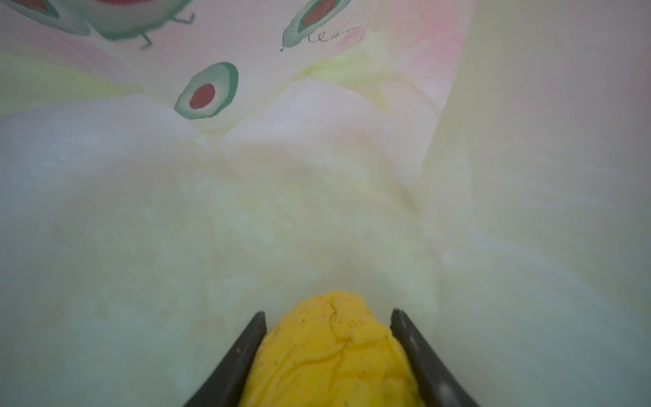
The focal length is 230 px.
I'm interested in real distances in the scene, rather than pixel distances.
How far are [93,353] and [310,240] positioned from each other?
0.129 meters

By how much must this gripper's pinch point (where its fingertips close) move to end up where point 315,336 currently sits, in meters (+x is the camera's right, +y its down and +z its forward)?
(-0.004, -0.009, -0.023)

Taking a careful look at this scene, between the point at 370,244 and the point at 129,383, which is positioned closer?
the point at 129,383

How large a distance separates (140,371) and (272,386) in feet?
0.326

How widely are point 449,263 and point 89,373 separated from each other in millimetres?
219

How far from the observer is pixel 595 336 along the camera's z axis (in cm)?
14.3

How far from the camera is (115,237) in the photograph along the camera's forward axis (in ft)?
0.527

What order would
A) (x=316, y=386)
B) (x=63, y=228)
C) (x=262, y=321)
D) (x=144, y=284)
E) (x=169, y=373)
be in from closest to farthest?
(x=316, y=386), (x=262, y=321), (x=169, y=373), (x=144, y=284), (x=63, y=228)

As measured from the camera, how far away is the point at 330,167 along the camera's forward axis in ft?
0.750

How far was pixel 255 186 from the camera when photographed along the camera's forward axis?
204 millimetres

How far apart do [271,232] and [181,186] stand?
3.62 inches

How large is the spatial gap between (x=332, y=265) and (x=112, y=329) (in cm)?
12.9

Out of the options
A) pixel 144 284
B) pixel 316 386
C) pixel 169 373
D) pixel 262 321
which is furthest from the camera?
pixel 144 284

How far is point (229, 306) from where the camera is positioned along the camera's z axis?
0.452 feet

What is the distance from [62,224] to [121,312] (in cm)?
9.1

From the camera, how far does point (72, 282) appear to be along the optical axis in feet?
0.457

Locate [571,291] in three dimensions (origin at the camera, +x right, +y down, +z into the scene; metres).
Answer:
(0.174, 0.063, 0.162)

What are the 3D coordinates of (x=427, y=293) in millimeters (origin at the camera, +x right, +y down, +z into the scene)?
(68, 60, 153)

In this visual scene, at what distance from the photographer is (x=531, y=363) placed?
5.14 inches

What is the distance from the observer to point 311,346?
0.230 ft

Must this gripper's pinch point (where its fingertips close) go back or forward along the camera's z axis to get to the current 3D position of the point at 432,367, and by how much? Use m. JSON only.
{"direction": "back", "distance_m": 0.027}

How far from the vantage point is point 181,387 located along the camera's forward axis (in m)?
0.112

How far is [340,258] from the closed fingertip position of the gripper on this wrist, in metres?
0.071

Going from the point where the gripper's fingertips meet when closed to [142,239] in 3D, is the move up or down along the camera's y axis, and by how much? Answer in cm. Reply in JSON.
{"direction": "up", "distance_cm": 2.2}

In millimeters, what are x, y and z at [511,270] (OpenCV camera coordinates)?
(137, 51, 169)

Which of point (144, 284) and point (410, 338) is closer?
point (410, 338)

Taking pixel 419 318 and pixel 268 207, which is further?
pixel 268 207
